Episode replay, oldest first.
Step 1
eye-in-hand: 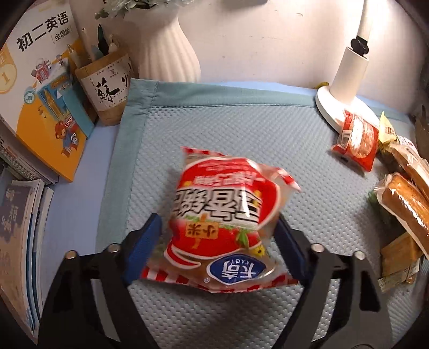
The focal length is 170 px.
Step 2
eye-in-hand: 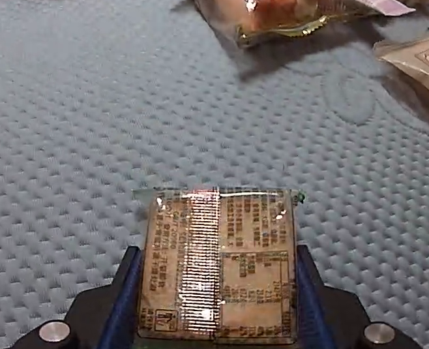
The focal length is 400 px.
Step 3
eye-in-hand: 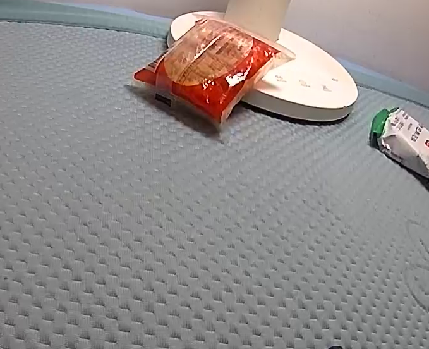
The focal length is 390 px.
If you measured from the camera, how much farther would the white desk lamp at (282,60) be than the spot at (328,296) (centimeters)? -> about 7.7 cm
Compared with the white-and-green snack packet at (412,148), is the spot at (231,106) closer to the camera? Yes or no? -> yes
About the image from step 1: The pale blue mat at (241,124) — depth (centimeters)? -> about 19.0 cm
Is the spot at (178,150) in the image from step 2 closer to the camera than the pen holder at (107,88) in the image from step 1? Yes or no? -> yes
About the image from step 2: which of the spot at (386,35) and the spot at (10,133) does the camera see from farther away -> the spot at (386,35)
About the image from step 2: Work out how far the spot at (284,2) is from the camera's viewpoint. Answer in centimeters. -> about 17.4 cm
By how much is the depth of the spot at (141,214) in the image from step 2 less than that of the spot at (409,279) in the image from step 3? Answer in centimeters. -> 5.3 cm
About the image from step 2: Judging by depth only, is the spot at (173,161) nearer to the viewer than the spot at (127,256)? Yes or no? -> no
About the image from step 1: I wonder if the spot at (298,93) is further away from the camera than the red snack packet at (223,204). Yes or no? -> yes
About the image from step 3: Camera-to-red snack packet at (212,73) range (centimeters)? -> about 20.9 cm
